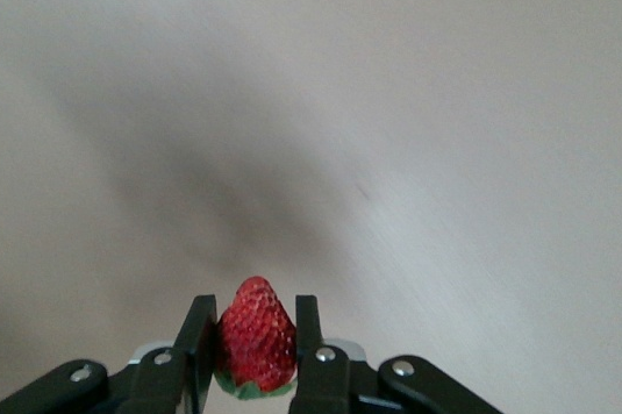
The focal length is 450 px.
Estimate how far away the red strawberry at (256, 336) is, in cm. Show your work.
Actual span ≈ 3.4 cm
Edge pixels: (255, 384), (258, 277)
Span in the image = √((258 − 255)² + (384 − 277)²) = 107 px
Depth = focal length × actual span / span in the image = 450 × 3.4 / 107 = 14.3 cm
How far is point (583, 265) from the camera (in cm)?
22.1
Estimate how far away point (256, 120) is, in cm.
23.6
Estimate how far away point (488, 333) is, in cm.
22.2
